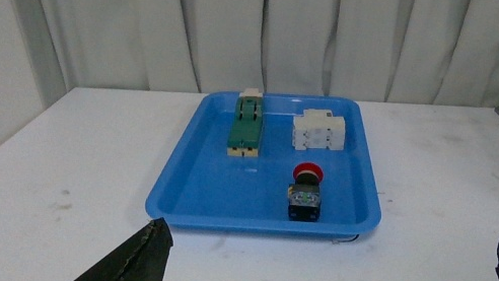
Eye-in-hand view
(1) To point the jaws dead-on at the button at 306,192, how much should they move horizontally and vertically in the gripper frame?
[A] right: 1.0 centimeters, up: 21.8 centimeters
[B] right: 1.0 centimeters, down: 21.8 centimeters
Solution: B
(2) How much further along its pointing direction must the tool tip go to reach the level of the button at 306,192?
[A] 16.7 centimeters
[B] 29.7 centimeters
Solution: B
